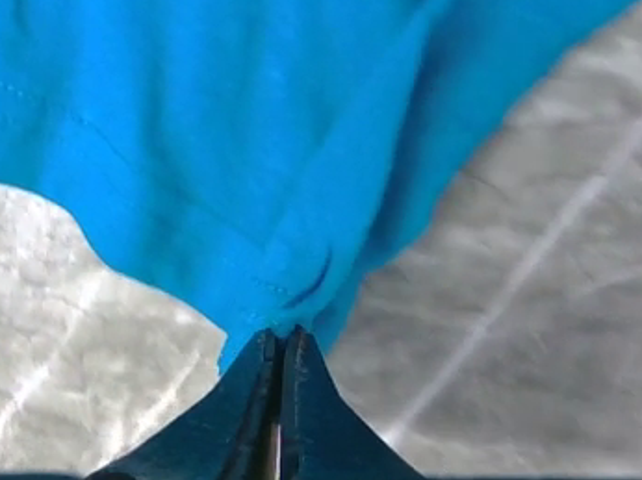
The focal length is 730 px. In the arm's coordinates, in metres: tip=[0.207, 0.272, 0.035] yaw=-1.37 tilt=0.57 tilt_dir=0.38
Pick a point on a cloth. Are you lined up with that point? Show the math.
Cloth: at (243, 37)
Spot straight below the gripper: (292, 329)
Offset right in the image ≈ -0.011 m
Offset up in the image ≈ 0.060 m
Image right, in the arm's axes = (cos(yaw), sin(yaw)) = (cos(-1.37), sin(-1.37)) = (0.199, -0.980)
Image up, in the arm's axes = (-sin(yaw), cos(yaw)) = (0.980, 0.199)
Move = offset right × image right + offset up × image up = -0.011 × (0.199, -0.980) + 0.060 × (0.980, 0.199) = (0.057, 0.023) m
Target = tip + move = (0.207, 0.272) + (0.057, 0.023) = (0.264, 0.295) m
Length of the move = √(0.057² + 0.023²) = 0.061 m
Lined up (within 0.02 m)? 0.061 ≥ 0.02, so no
